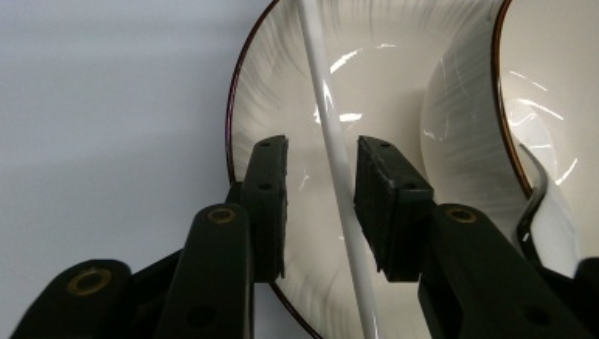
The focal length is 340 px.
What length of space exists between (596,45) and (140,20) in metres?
0.188

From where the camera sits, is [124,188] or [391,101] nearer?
[124,188]

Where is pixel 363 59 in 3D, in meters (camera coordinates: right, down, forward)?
(0.031, -0.053, 0.163)

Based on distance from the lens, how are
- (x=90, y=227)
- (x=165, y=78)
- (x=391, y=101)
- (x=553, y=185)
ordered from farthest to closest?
(x=391, y=101) > (x=165, y=78) > (x=90, y=227) > (x=553, y=185)

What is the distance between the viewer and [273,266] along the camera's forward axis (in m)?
0.080

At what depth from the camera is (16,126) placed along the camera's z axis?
119mm

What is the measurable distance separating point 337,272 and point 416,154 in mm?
68

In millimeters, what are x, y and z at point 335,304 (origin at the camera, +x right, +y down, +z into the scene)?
(14, 50, 126)

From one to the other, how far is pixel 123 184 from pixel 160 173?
0.54 inches

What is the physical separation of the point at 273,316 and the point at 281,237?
0.222ft

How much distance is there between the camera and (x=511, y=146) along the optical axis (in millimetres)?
87

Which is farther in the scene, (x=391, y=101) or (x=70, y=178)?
(x=391, y=101)

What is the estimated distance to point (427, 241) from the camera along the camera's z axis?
0.245ft

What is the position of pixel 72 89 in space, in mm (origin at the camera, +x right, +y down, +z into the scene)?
(-87, -31, 127)

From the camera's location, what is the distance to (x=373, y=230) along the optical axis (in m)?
0.086

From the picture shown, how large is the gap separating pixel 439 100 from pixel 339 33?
0.209 feet

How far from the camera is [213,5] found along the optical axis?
6.05 inches

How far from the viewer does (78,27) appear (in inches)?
5.24

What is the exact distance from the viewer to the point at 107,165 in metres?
0.126

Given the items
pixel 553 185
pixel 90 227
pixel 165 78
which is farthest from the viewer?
pixel 165 78

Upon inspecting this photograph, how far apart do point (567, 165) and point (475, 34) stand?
90 millimetres

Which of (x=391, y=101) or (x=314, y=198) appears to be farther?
(x=391, y=101)

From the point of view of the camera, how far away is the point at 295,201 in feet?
0.449
